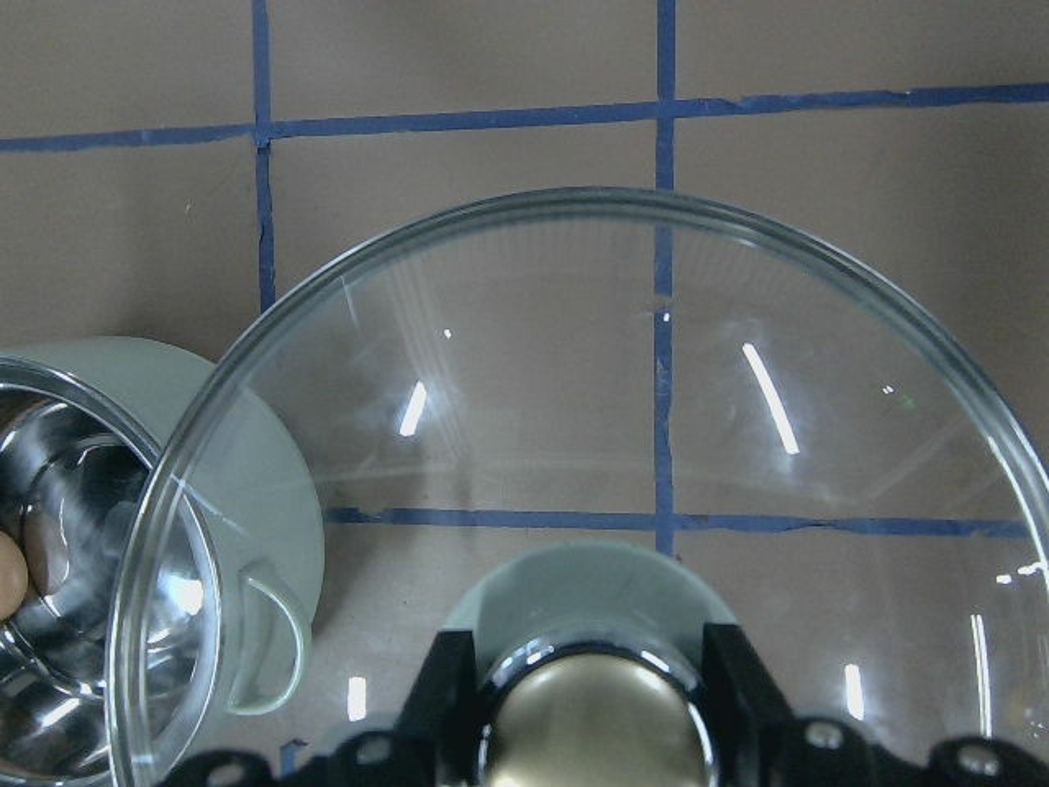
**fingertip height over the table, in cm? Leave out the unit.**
29.4

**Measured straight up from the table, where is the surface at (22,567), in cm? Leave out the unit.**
5.3

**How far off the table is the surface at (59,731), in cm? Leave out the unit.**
7.6

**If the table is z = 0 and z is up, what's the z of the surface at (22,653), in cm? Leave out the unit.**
5.5

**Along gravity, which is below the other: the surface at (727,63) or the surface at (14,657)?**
surface at (727,63)

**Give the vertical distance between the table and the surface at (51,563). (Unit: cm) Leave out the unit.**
4.1

